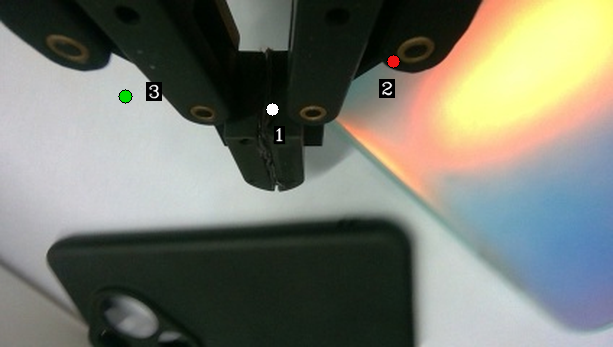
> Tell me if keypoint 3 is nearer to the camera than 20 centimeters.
yes
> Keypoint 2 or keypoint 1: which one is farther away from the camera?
keypoint 1
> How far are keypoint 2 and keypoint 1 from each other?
around 3.3 centimeters
